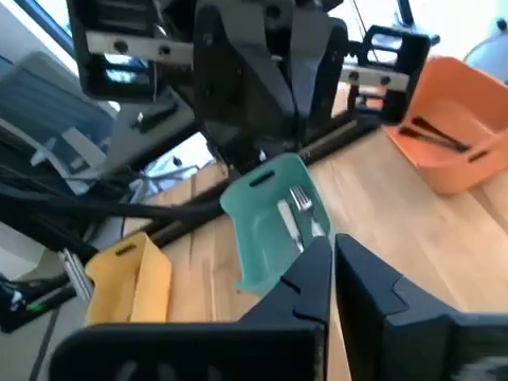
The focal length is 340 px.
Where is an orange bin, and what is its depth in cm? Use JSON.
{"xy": [465, 102], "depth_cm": 51.6}
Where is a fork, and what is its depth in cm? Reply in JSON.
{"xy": [303, 201], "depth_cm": 54.9}
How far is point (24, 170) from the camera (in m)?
2.391
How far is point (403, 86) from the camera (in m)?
0.206
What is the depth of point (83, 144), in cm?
187.4
